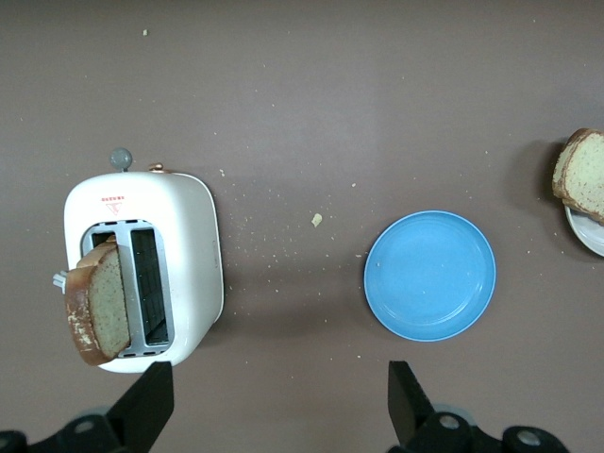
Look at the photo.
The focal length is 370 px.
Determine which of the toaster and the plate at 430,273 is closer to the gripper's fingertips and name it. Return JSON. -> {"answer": "toaster"}
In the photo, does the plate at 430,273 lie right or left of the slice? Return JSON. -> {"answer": "right"}
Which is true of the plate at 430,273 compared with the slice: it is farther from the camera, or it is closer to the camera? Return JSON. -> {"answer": "farther"}
